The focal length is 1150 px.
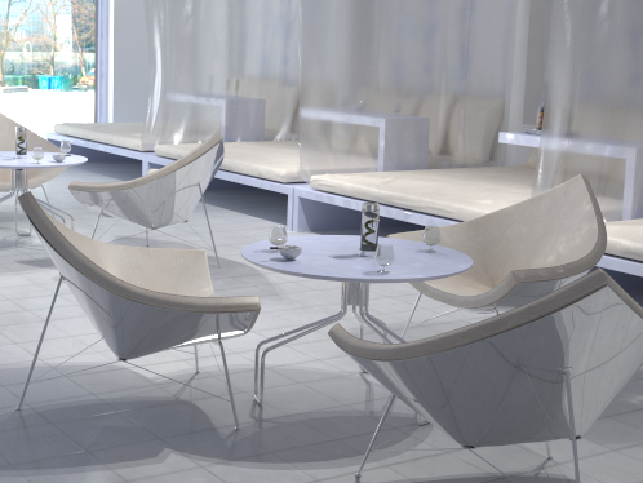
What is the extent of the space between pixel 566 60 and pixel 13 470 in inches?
144

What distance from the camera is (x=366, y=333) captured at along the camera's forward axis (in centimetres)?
514

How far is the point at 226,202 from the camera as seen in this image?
9025 mm

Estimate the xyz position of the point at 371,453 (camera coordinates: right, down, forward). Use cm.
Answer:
(16, 67, 366)

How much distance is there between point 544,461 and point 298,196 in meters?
4.24

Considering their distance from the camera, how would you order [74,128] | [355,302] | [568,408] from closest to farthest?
[568,408]
[355,302]
[74,128]

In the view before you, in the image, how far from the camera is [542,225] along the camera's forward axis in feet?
16.3

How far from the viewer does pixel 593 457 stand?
3.72 metres

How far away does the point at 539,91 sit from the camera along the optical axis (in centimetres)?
880

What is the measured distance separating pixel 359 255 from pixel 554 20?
7.66 ft

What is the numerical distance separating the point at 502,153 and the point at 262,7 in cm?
259

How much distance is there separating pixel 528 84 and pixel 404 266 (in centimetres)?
513

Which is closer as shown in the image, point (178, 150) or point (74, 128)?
point (178, 150)

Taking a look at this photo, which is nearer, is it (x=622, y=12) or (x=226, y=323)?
(x=226, y=323)

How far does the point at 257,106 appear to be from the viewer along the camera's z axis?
1006cm

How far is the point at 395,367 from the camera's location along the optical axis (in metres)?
3.02

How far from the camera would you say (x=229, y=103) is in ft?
32.2

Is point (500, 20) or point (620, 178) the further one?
point (500, 20)

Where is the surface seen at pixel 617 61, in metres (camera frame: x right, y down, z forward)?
(1.55, -0.95, 6.11)

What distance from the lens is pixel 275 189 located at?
7.90m

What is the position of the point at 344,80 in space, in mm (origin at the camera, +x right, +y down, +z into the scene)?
(152, -1097, 7809)

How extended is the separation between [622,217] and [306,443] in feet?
10.4

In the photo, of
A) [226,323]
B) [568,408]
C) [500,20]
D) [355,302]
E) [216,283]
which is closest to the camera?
[568,408]
